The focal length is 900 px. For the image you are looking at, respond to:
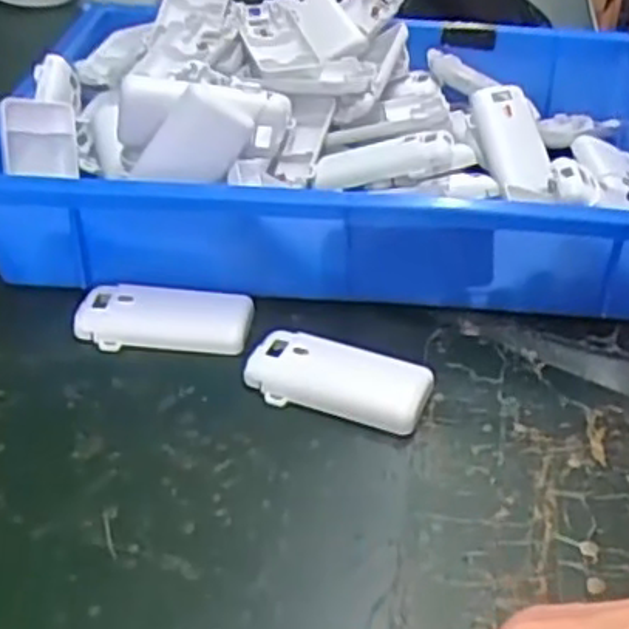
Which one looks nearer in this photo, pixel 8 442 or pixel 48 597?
pixel 48 597

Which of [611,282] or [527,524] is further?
[611,282]

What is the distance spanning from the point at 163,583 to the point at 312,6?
1.523ft

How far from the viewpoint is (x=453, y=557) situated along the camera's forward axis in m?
0.387

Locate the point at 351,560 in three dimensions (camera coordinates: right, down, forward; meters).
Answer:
(0.016, 0.104, 0.388)

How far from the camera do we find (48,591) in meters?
0.378

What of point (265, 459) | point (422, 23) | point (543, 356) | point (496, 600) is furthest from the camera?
point (422, 23)

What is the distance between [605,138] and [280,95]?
0.840 ft

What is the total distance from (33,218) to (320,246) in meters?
0.157

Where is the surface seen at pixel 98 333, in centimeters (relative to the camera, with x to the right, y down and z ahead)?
(-11.8, 1.0, 50.4)

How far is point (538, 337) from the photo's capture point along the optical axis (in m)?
0.503

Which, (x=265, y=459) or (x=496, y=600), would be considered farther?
(x=265, y=459)

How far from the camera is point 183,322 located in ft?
1.667

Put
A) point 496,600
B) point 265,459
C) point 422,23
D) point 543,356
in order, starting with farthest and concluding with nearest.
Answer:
point 422,23 > point 543,356 > point 265,459 > point 496,600

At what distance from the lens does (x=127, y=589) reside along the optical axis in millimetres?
374

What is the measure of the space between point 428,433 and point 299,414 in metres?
0.065

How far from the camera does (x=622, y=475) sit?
42.4 cm

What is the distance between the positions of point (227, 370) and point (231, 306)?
0.049 meters

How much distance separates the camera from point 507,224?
467mm

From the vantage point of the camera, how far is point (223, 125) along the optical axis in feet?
1.668

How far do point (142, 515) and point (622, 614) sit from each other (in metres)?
0.229

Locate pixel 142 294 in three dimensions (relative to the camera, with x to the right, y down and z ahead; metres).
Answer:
(-0.096, -0.012, 0.518)

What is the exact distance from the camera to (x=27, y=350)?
50.3 cm
